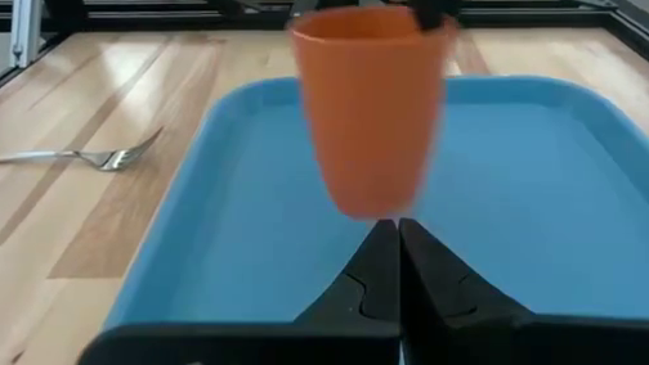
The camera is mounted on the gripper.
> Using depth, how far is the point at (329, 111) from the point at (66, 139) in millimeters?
It's about 300 mm.
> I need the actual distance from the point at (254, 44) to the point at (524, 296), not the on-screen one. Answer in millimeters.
Somewhere around 435 mm.
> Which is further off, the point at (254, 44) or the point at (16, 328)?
The point at (254, 44), I'd say.
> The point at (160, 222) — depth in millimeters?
Its depth is about 259 mm.
